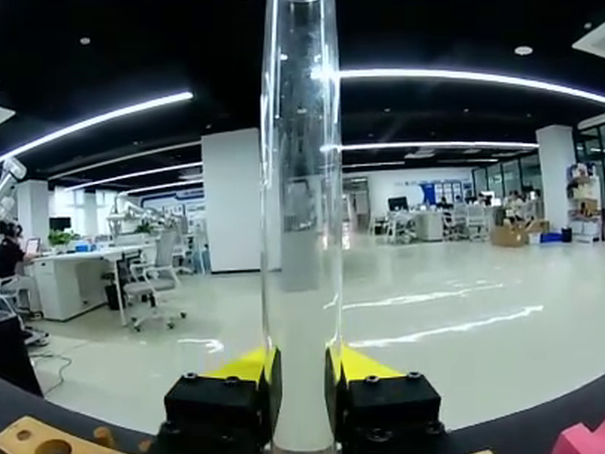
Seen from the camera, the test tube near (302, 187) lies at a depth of 8.3 cm.
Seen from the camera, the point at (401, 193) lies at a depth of 543.0 cm.
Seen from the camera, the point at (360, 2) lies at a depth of 238.6 cm.
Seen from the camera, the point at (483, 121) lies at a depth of 487.4 cm.
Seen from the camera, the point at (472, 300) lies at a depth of 265.0 cm.
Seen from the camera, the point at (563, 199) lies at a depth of 442.5 cm.
